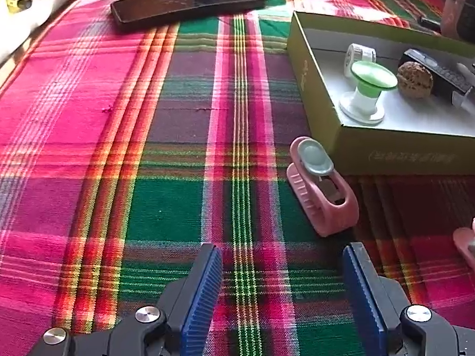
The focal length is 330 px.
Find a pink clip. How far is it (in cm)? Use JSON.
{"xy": [311, 177], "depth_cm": 15.5}
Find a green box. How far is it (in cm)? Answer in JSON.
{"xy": [423, 137], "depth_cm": 16.2}
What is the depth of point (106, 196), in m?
0.151
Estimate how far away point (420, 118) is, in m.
0.233
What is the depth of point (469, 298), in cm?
14.2
